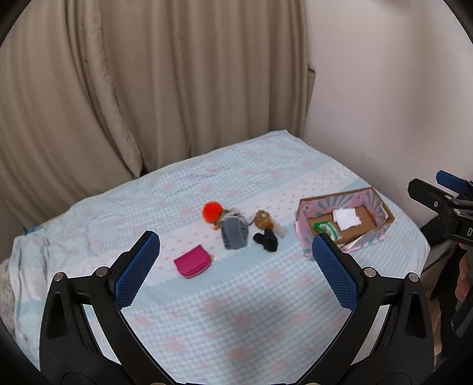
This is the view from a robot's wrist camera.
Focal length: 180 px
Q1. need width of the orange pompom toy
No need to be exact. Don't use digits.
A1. Six centimetres.

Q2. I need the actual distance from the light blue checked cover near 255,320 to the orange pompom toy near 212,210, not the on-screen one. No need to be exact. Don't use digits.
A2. Thirty-seven centimetres.

